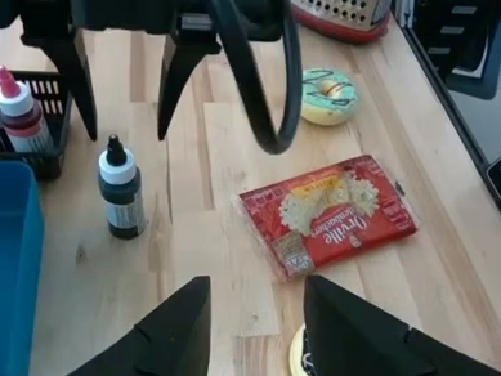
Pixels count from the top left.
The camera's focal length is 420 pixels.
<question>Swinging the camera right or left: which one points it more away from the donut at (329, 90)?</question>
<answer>left</answer>
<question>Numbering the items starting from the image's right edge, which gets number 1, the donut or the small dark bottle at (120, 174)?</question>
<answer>the donut</answer>
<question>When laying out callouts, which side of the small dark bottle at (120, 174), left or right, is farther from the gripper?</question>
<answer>left</answer>
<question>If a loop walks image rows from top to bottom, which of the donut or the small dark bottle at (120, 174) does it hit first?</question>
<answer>the donut</answer>
